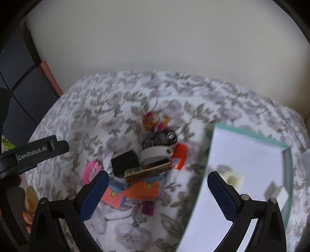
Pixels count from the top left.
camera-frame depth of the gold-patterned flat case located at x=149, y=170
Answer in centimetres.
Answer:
19 centimetres
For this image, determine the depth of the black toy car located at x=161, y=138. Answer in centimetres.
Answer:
22 centimetres
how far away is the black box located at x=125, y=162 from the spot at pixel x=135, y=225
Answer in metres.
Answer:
0.12 metres
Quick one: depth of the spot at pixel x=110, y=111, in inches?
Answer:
14 inches
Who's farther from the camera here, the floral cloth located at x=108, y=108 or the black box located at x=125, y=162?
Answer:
the floral cloth
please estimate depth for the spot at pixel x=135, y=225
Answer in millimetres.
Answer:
169 millimetres
